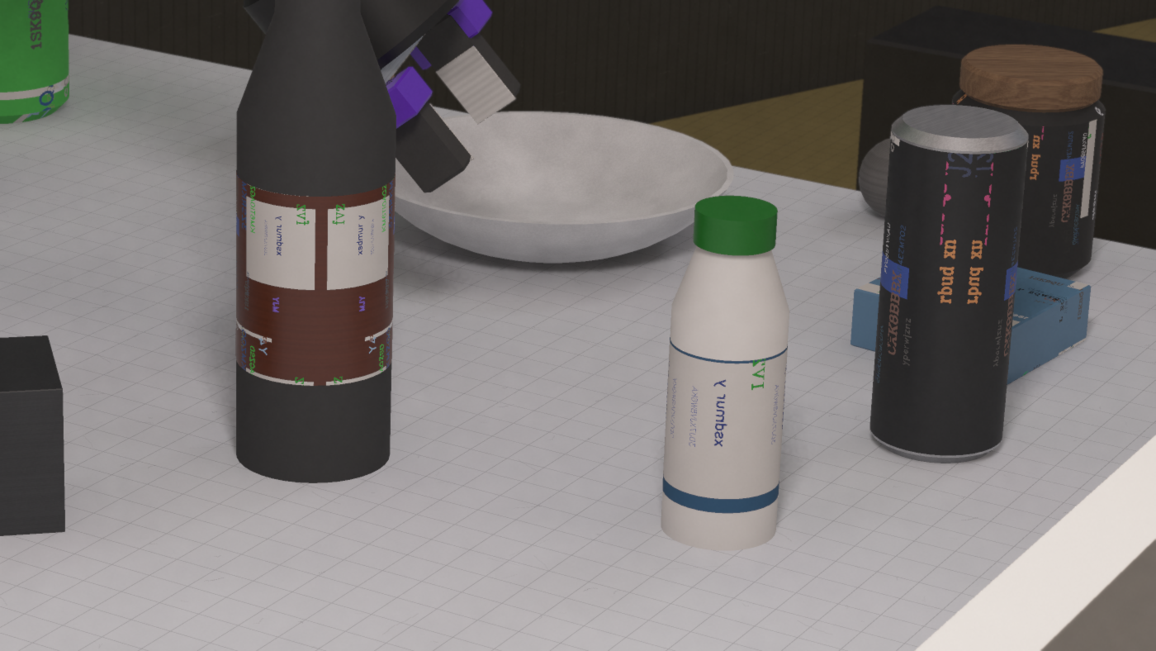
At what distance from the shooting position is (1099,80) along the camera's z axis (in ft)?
4.915

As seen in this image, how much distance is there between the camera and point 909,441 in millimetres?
1304

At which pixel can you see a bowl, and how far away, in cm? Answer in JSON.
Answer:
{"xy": [565, 187], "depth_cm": 160.4}

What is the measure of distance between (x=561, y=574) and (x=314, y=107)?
7.65 inches

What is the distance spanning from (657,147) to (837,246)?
0.107 m

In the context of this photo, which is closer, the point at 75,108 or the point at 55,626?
the point at 55,626

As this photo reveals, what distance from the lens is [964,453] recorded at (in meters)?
1.304

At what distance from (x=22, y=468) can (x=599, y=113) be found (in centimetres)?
372.3

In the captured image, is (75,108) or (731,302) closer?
(731,302)

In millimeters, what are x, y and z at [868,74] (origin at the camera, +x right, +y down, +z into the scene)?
(317, -273, 3612)

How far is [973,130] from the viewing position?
50.11 inches

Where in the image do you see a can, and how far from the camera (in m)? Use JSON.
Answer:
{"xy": [948, 282], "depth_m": 1.278}

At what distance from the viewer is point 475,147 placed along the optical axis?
5.282 ft

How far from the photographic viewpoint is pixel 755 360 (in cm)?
119.7

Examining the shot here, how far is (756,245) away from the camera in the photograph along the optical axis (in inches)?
46.80

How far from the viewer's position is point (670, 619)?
116.3cm

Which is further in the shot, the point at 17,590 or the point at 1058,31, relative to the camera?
the point at 1058,31

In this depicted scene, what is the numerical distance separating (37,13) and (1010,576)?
3.596ft

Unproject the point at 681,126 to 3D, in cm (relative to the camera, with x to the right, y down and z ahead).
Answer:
(15.5, -29.8, 496.3)
